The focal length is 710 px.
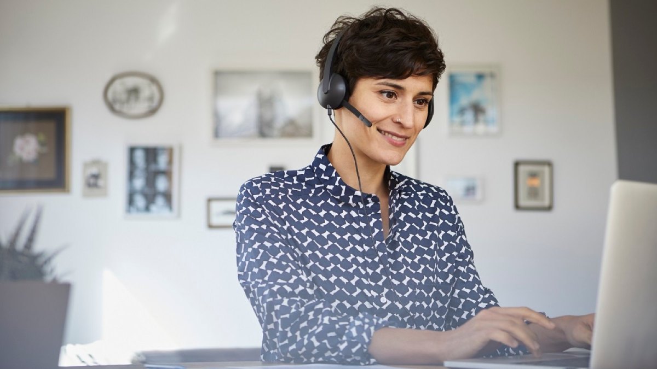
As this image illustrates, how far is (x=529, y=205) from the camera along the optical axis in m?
4.71

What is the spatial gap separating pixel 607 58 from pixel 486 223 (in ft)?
4.66

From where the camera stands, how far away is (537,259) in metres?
4.70

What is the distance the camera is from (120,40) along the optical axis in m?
4.67

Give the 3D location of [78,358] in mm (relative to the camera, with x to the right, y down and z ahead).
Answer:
(-1263, 881, 3580)

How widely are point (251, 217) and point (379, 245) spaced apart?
0.27 m

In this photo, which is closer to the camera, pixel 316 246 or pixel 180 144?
pixel 316 246

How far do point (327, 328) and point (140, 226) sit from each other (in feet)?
12.2

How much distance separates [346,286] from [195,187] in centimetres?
337

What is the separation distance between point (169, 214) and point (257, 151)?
70 cm

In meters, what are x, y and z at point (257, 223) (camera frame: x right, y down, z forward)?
(-0.14, 0.07, 1.36)

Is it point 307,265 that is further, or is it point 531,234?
point 531,234

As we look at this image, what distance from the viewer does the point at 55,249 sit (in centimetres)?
453

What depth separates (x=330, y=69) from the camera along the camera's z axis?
5.07 ft

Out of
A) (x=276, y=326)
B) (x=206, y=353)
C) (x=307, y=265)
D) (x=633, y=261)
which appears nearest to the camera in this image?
(x=633, y=261)

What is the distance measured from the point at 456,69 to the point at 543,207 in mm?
1082

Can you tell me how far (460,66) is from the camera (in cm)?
474

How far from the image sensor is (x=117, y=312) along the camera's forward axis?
4520 mm

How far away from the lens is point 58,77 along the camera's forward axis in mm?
4633

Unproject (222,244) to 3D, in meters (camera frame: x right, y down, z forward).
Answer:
(-0.69, 0.39, 4.60)

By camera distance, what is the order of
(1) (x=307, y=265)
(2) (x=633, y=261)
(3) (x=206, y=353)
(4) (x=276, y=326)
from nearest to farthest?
1. (2) (x=633, y=261)
2. (4) (x=276, y=326)
3. (1) (x=307, y=265)
4. (3) (x=206, y=353)

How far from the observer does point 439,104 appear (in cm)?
473
